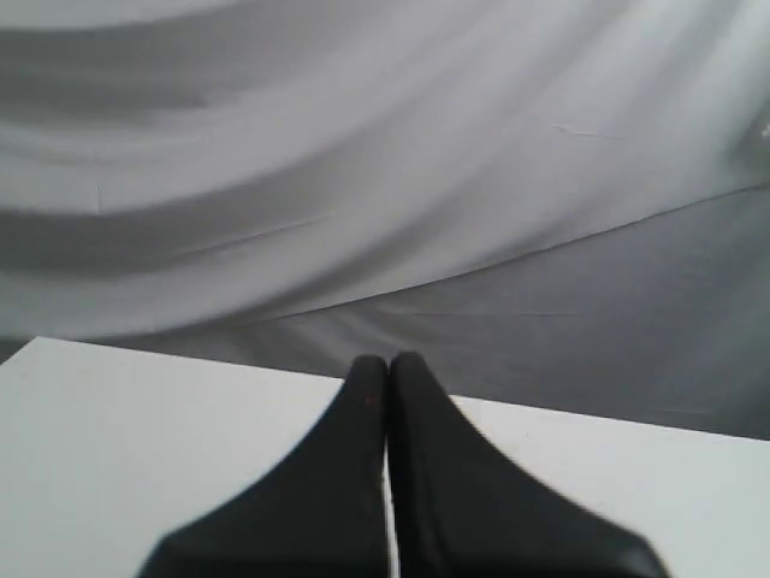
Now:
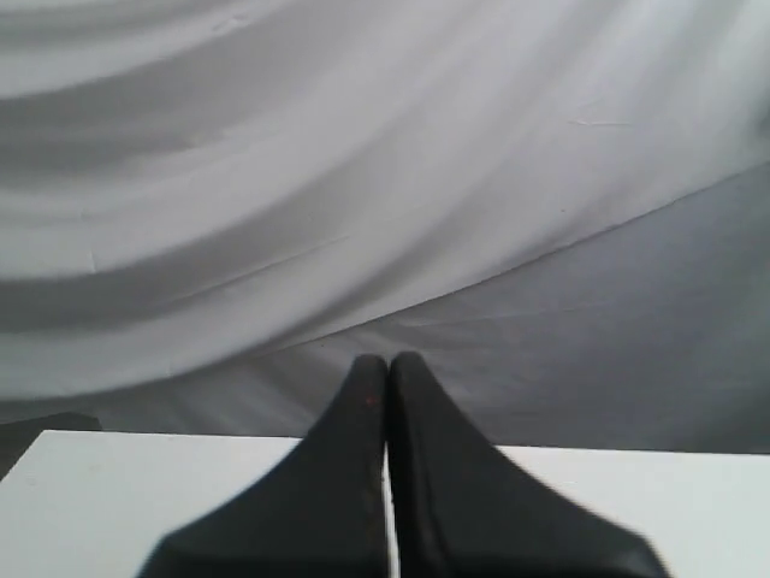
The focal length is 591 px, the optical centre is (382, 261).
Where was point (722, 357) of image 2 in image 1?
[683, 377]
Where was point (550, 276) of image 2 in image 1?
[528, 277]
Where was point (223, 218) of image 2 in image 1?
[224, 180]
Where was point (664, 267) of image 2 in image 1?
[636, 281]
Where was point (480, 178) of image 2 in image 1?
[473, 172]
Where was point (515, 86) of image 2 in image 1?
[514, 87]
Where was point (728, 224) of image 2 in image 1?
[699, 245]
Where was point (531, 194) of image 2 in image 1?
[518, 193]
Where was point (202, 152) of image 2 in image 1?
[214, 113]
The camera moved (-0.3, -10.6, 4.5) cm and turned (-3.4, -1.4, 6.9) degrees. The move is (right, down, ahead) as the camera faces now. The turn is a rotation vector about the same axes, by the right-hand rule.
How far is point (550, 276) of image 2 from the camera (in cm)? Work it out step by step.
Same point in image 1: (528, 277)
Lens distortion: small
Without the rotation = (528, 277) rotated by (3.4, 1.4, -6.9) degrees = (542, 223)
Shift in y = 223 - 276 = -53 px
Pixels from centre = 223 - 261 = -38 px
Depth = (focal length × move down - pixels from centre × move ahead) / shift = (591 × (-10.6) - (-38) × 4.5) / (-53) = (-6264.6 - (-171)) / (-53) = -6093.6 / (-53) = 115.0 cm
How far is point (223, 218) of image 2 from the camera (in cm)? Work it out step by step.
Same point in image 1: (224, 180)
Lens distortion: small
Without the rotation = (224, 180) rotated by (3.4, 1.4, -6.9) degrees = (227, 164)
Shift in y = 164 - 218 = -54 px
Pixels from centre = 164 - 261 = -97 px
Depth = (focal length × move down - pixels from centre × move ahead) / shift = (591 × (-10.6) - (-97) × 4.5) / (-54) = (-6264.6 - (-436.5)) / (-54) = -5828.1 / (-54) = 107.9 cm
